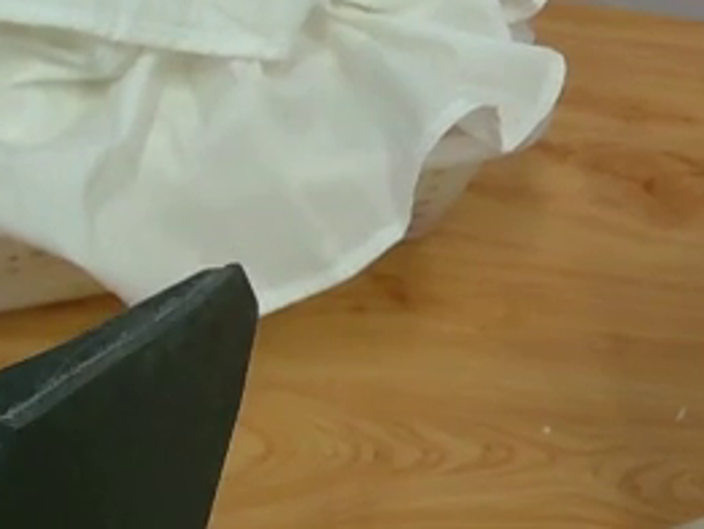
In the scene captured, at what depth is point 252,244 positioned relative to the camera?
0.396 m

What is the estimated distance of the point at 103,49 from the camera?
380mm

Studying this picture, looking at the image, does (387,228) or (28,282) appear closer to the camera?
(387,228)

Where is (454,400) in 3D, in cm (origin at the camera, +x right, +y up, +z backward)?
(4.6, -5.9, -47.0)

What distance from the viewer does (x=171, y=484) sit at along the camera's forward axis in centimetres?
12.8

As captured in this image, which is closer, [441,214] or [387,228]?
[387,228]

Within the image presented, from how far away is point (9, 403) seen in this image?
102mm

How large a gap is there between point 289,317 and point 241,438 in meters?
0.063

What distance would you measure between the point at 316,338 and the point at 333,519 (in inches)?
3.36

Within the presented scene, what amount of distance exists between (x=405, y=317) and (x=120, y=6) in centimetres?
19.5

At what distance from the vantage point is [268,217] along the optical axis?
15.58 inches

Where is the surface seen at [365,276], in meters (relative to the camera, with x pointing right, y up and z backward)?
(0.008, -0.005, -0.508)

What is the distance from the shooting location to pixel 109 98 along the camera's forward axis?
0.381m

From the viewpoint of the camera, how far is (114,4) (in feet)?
1.232

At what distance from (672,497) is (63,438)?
390mm

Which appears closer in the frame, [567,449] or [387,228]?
[387,228]

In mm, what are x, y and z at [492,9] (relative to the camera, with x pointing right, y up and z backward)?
(59, 108, -439)

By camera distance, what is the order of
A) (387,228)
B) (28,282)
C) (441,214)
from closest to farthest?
(387,228), (28,282), (441,214)

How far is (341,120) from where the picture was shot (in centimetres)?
40.5

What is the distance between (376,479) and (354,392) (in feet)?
0.137

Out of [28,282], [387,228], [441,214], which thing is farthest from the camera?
[441,214]

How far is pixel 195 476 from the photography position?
137 mm

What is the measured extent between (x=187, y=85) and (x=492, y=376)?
189mm
